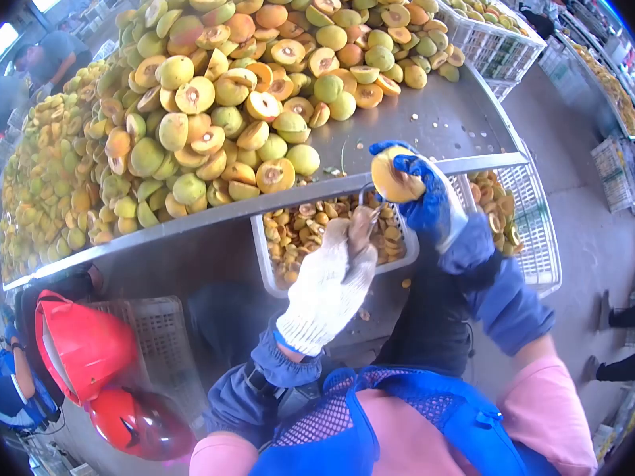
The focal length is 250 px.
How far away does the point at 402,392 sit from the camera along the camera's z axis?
227 mm

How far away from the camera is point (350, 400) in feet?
0.700

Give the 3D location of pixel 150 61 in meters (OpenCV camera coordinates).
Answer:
(-0.294, -0.311, 0.269)

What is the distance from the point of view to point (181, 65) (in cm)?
26.5

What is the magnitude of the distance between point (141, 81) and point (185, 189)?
0.737 ft

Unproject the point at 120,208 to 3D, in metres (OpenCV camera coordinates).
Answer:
(-0.384, -0.055, 0.359)

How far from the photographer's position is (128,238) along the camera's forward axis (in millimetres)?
376

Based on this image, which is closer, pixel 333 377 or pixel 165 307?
pixel 333 377

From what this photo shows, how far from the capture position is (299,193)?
0.372 meters

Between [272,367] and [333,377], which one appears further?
[333,377]

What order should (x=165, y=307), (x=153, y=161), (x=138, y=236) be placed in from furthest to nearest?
(x=165, y=307) > (x=138, y=236) > (x=153, y=161)

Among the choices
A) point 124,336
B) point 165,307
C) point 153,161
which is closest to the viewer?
point 153,161

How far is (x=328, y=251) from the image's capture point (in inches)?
9.36

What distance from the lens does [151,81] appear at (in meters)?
0.278

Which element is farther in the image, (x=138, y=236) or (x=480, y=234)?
(x=138, y=236)

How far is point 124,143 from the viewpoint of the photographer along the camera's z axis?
0.999 feet

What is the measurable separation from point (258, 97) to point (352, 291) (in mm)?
344

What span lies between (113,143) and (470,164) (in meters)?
0.646

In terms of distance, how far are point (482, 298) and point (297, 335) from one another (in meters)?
0.245

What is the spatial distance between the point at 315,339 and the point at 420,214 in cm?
18.7

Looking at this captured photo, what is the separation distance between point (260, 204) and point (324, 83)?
0.841ft

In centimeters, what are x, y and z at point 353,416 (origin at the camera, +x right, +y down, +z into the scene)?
(3.7, 18.0, 19.6)

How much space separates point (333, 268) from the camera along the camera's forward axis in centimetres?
23.2
